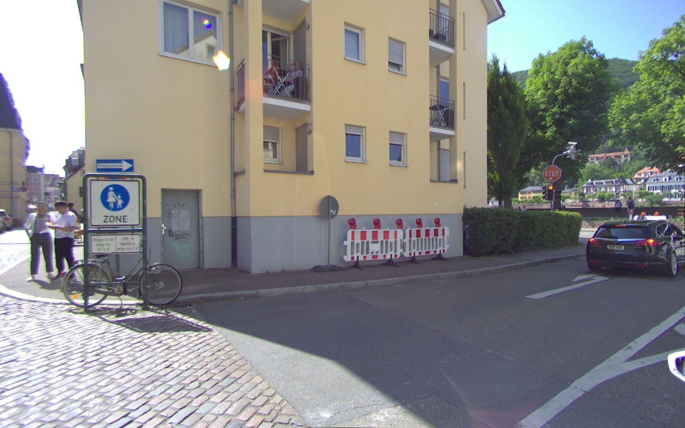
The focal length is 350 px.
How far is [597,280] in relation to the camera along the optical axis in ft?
27.3

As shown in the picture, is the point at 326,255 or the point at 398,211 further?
the point at 398,211

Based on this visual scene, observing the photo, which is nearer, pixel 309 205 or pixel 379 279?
pixel 379 279

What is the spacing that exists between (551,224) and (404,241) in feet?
29.5

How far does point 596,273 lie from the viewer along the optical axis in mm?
9406

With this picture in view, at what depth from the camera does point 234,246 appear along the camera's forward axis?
9.42 metres

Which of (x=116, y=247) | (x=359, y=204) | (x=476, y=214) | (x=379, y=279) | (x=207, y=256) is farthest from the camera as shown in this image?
(x=476, y=214)

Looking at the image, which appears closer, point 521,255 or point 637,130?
point 521,255

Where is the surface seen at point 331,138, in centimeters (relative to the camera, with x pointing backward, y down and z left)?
(-971, -207, 38)

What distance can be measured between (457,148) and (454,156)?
0.99ft

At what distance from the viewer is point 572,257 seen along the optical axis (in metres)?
13.1

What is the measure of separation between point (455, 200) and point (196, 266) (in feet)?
28.5

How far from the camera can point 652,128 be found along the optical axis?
2729cm

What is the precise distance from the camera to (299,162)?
10.2 metres

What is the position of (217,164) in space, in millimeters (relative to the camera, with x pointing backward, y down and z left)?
(-9285, -1331, 3364)

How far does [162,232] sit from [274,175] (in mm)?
3191

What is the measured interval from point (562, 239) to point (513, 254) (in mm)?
6444

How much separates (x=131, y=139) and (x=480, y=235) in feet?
35.4

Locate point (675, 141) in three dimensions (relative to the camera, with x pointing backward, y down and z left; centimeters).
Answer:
(-2859, -591, -2690)

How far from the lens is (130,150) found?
816 centimetres

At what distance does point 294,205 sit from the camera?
9.14 meters

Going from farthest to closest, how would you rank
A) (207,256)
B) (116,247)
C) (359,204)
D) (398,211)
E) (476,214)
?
1. (476,214)
2. (398,211)
3. (359,204)
4. (207,256)
5. (116,247)

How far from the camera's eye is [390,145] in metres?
12.9
